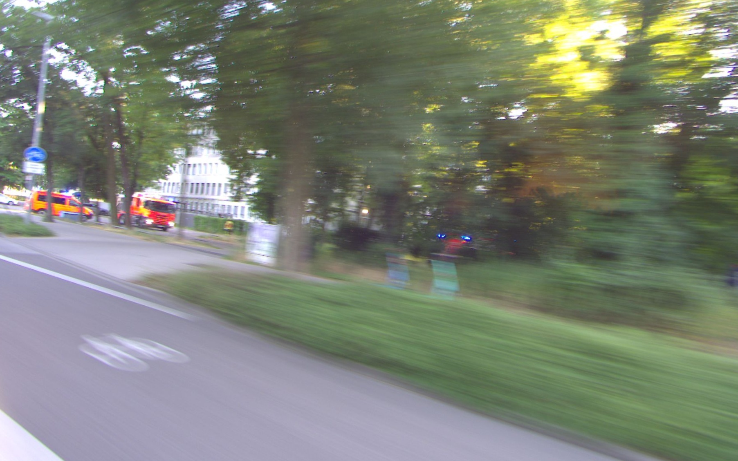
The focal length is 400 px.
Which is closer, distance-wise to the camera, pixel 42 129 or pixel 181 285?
pixel 181 285

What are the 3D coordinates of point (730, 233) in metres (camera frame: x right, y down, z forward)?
(10.63, 0.09, 12.07)

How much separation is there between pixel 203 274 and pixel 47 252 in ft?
26.8

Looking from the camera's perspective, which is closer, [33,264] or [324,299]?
[324,299]

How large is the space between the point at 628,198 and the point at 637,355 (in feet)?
24.7

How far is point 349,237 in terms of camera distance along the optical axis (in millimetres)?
17035

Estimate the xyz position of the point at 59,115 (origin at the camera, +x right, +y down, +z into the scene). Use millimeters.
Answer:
(-15728, -5593, 20356)

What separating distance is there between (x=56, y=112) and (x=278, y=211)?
15799 millimetres

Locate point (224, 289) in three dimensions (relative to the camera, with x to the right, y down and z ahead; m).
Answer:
(-2.46, 0.97, 6.79)

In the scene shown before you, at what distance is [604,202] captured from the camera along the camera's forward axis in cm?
1070

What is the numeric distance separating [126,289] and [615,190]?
37.8 ft

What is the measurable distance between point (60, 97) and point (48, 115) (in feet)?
6.16

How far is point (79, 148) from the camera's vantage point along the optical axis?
22971 mm

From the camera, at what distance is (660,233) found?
451 inches

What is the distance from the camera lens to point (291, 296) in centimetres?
604

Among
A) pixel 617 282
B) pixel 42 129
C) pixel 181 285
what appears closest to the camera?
pixel 181 285

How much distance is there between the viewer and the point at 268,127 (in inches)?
324

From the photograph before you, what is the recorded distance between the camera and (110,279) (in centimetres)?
885

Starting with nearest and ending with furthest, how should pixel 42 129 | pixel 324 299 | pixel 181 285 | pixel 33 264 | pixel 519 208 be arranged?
pixel 324 299 → pixel 181 285 → pixel 33 264 → pixel 519 208 → pixel 42 129

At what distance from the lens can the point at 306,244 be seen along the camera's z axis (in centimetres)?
1359

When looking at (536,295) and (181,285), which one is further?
(536,295)

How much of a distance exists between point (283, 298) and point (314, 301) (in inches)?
19.1

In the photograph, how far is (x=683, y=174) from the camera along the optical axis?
47.4 feet
